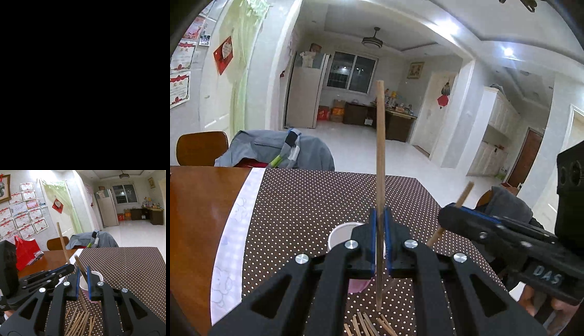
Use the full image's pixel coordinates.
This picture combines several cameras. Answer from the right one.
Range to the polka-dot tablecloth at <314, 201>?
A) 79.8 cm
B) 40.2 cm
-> B)
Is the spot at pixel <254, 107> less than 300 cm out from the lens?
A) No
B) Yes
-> B)
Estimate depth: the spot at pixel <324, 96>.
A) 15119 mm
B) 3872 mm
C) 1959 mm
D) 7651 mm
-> B)
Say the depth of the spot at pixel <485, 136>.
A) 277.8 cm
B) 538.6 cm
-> A)
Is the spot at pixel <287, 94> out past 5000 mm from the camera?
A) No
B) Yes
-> A)
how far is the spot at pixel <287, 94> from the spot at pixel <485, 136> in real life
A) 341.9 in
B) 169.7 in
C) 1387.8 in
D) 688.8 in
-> B)
